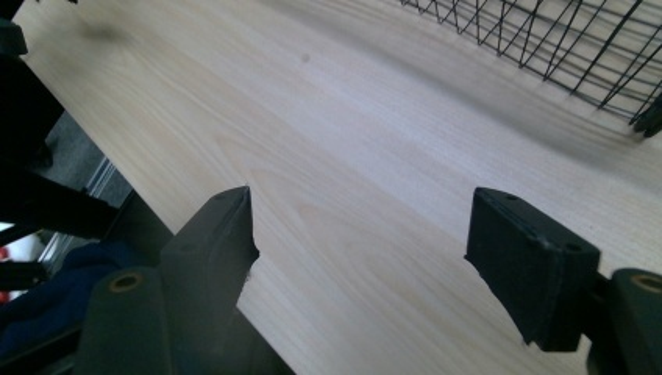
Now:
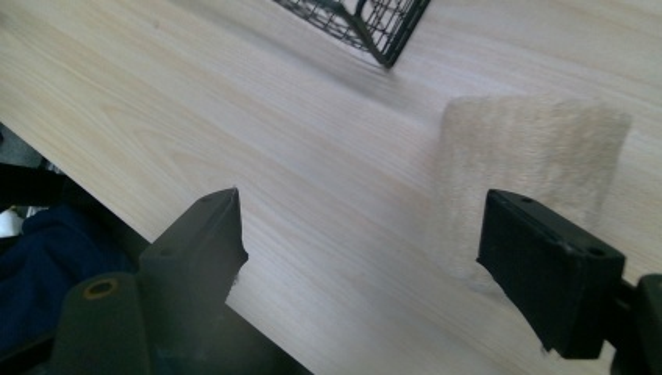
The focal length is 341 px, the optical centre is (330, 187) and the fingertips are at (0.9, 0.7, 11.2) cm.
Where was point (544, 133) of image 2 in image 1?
out of view
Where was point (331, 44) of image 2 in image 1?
[549, 101]
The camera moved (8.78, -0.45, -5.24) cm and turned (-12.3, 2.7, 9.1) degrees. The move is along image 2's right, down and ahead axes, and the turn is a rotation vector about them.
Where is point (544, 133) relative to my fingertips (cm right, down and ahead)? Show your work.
Same point in image 1: out of view, so can't triangulate
Depth ~ 11.8 cm
Right of the camera = (x - centre x) * depth / focal length = (544 - 330) * 11.8 / 341 = 7.4 cm
Down from the camera = (y - centre y) * depth / focal length = (133 - 187) * 11.8 / 341 = -1.9 cm
From the fingertips = (right, down, depth) - fingertips = (7.4, -1.9, 11.8) - (0.9, 0.7, 11.2) = (6.5, -2.6, 0.6) cm
Would the fingertips close on that exact spot? no
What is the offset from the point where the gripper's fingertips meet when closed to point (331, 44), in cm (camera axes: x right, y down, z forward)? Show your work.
Same point in image 1: (549, 101)
Lens distortion: small
Corrected for the turn = (549, 101) rotated by (12.3, -2.7, -9.1) degrees = (523, -14)
Disparity in x = 523 - 331 = 192 px
Pixels from centre = 523 - 330 = 193 px
Depth = (focal length * move right - pixels from centre * move ahead) / disparity = (341 * 8.78 - 193 * (-5.24)) / 192 = (2993.98 - (-1011.32)) / 192 = 4005.3 / 192 = 20.9 cm
Right of the camera = (x - centre x) * depth / focal length = (331 - 330) * 20.9 / 341 = 0.1 cm
Down from the camera = (y - centre y) * depth / focal length = (44 - 187) * 20.9 / 341 = -8.8 cm
From the fingertips = (right, down, depth) - fingertips = (0.1, -8.8, 20.9) - (0.9, 0.7, 11.2) = (-0.8, -9.5, 9.7) cm
Would the fingertips close on that exact spot? no
